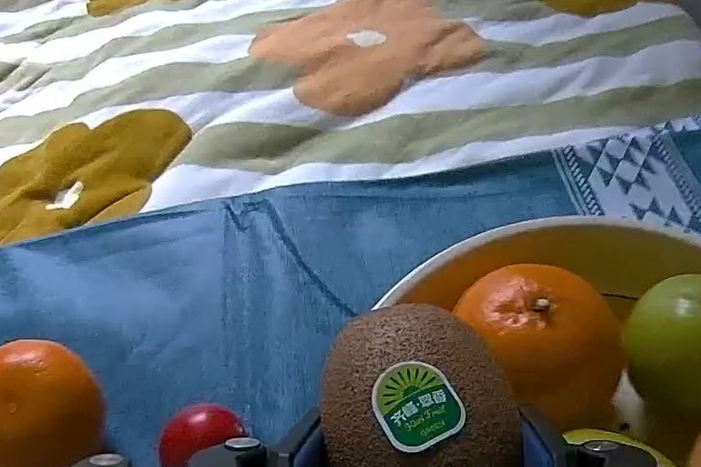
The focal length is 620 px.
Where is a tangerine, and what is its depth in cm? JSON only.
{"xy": [32, 415], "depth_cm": 17.6}
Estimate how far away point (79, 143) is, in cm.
61.7
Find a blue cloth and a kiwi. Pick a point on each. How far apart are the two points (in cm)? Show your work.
Blue cloth: at (235, 269), depth ≈ 26.8 cm
Kiwi: at (420, 425), depth ≈ 12.2 cm
Difference across the image ≈ 8.9 cm
Depth difference = 26.8 − 12.2 = 14.6 cm
Total distance = √(difference across the image² + depth difference²) = √(8.9² + 14.6²) = 17.1 cm
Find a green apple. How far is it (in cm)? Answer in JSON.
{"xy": [695, 340], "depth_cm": 18.8}
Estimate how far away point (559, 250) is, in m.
0.241
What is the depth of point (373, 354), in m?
0.133
